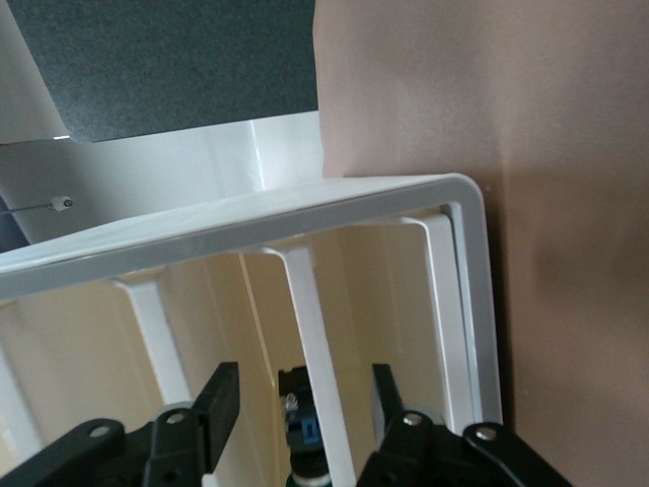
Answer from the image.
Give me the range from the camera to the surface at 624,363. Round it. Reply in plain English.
Approximately 13 centimetres.
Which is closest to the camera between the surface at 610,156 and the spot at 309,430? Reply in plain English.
The surface at 610,156 is closest.
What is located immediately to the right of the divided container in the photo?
A plain brownish surface is located immediately to the right of the divided container.
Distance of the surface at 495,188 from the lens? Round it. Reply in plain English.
Its depth is about 18 centimetres.
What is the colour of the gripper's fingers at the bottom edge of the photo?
The gripper's fingers are black.
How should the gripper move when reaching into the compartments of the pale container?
It should move slowly and keep its fingers clear of the thin dividers to avoid striking them.
